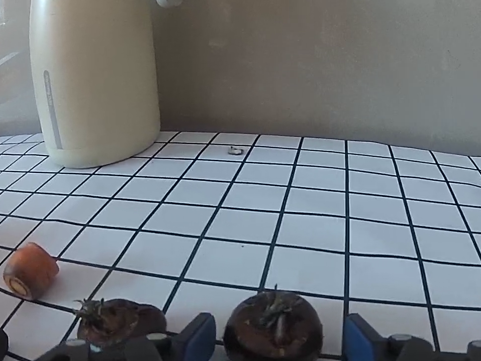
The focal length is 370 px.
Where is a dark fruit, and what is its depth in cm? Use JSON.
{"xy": [274, 330], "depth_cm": 14.4}
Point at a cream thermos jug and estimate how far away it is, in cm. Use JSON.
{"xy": [92, 49], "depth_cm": 26.8}
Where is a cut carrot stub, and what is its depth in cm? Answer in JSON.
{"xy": [31, 269], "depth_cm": 17.6}
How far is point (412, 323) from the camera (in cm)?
18.2
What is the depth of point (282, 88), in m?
0.39
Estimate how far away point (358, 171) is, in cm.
32.8
